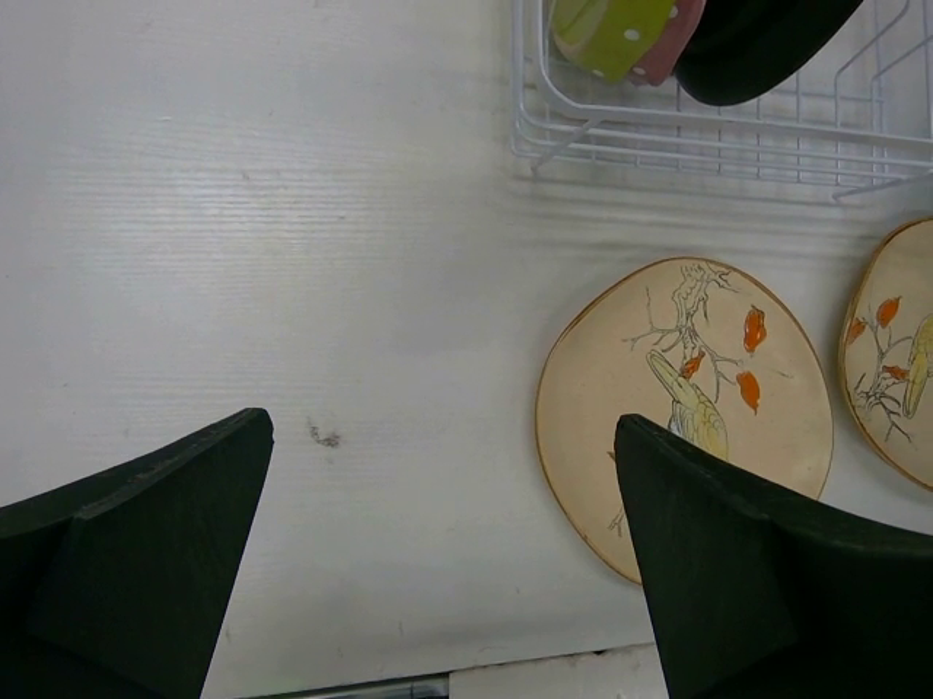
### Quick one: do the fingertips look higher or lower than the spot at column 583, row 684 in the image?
higher

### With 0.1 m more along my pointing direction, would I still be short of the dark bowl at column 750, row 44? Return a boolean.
true

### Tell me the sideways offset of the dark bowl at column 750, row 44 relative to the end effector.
right 0.139 m

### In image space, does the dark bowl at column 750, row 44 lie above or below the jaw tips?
above

